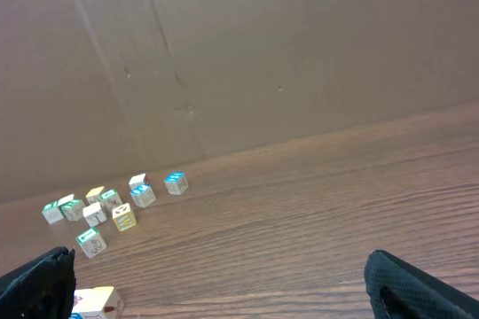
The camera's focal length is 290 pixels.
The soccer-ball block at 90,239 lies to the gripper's left.
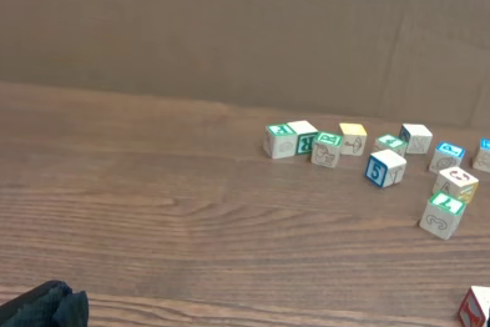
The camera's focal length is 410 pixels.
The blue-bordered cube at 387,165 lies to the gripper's right.
